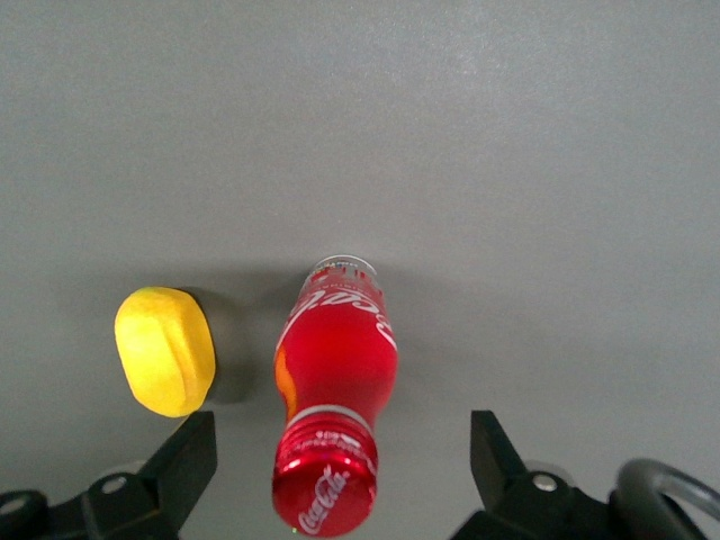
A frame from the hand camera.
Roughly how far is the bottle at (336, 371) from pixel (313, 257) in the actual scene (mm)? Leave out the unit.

146

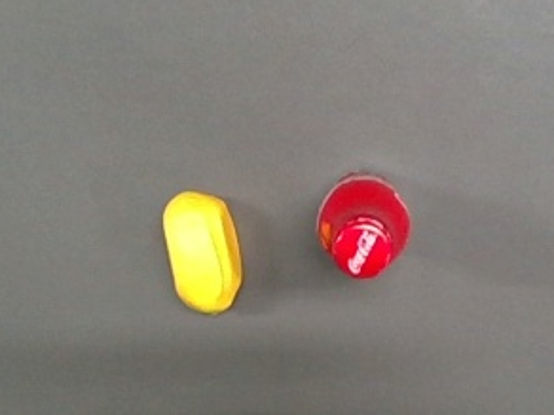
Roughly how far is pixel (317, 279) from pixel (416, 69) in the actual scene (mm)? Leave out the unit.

161

